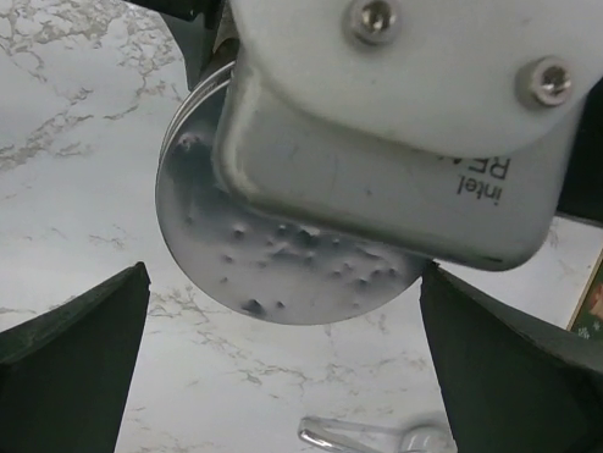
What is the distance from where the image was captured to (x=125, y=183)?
23.9cm

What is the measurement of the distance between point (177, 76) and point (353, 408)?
25.1cm

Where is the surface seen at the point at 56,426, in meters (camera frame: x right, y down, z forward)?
(-0.047, 0.038, 0.090)

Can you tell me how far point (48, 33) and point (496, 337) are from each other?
210 millimetres

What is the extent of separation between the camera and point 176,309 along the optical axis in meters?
0.284

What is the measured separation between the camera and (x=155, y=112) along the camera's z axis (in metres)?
0.221

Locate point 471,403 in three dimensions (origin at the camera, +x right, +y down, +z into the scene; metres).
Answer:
(0.039, 0.040, 0.110)

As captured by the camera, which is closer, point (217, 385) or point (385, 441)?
point (217, 385)

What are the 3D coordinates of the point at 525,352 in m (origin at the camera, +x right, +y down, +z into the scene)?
(0.040, 0.022, 0.086)

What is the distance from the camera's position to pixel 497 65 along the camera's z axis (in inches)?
1.92

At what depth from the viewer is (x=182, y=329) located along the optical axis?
0.292 metres

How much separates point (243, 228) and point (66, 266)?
17.4 centimetres

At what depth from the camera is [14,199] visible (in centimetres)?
24.1

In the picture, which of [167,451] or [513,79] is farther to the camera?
[167,451]

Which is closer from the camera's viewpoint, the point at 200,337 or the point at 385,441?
the point at 200,337

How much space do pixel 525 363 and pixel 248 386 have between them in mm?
262

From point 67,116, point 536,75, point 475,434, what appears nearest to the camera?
point 536,75

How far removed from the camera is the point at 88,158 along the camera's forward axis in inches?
9.09

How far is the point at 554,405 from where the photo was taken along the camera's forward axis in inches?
3.02

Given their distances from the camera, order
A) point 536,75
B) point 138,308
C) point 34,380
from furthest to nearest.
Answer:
point 138,308 → point 34,380 → point 536,75

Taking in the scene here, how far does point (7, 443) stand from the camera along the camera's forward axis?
7.5cm

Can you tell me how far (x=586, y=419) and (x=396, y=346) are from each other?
0.248 metres

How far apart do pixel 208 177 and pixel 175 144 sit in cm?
1.2
